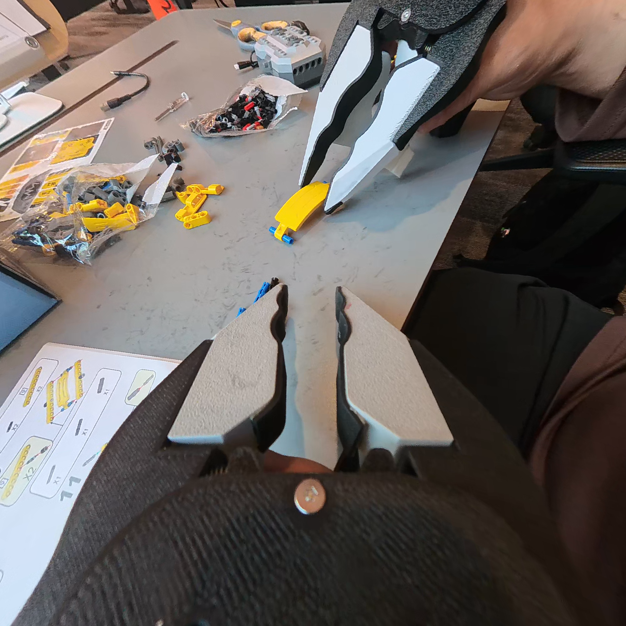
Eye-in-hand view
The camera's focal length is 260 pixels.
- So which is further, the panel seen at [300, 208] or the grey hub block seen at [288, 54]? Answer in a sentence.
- The grey hub block is deeper.
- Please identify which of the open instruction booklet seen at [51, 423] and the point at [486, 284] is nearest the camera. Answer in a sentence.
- The open instruction booklet seen at [51, 423] is nearer the lens.
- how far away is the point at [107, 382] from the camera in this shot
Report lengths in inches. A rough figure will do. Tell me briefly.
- About 7 in from the camera.
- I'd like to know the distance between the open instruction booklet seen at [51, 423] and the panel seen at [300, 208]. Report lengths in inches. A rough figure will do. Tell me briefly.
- Around 9 in.
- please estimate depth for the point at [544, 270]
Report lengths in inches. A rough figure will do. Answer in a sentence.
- The point at [544, 270] sits about 25 in away.
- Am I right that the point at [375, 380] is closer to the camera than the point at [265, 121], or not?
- Yes.
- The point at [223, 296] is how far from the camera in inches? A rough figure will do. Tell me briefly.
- 8 in.
